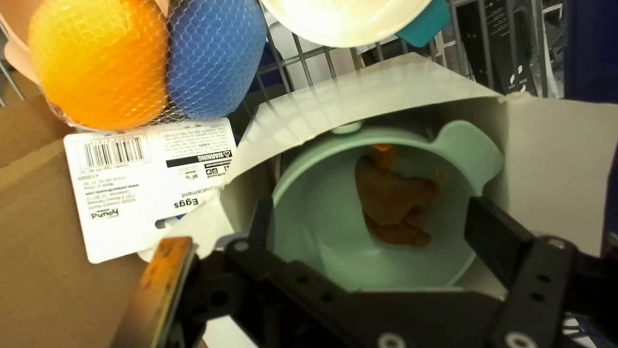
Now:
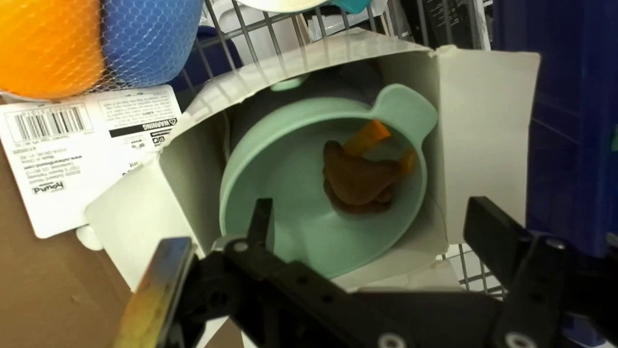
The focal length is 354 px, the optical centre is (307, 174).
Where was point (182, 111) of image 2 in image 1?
[237, 143]
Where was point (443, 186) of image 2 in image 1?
hidden
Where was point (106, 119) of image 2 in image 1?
[164, 149]
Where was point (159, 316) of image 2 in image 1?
on the gripper
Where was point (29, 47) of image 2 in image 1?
[101, 85]
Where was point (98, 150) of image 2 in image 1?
[154, 179]
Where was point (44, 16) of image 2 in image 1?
[116, 57]
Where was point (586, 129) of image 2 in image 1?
out of view
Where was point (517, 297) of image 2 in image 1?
on the gripper
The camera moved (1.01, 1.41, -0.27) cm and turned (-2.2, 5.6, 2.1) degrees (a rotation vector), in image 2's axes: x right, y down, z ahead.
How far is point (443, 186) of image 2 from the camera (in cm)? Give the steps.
In image 1: hidden, so can't triangulate
Estimated depth ≈ 19.5 cm
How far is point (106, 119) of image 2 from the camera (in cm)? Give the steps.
In image 1: (164, 149)
Lens distortion: small
With the camera's turn undone = (164, 149) rotated by (2.2, -5.6, -2.1) degrees = (120, 140)
Shift in y = 140 - 119 = 21 px
Pixels from centre = 140 - 174 = -34 px
Depth = (focal length × move down - pixels from centre × move ahead) / shift = (354 × 1.41 - (-34) × (-0.27)) / 21 = (499.14 - 9.18) / 21 = 489.96 / 21 = 23.3 cm
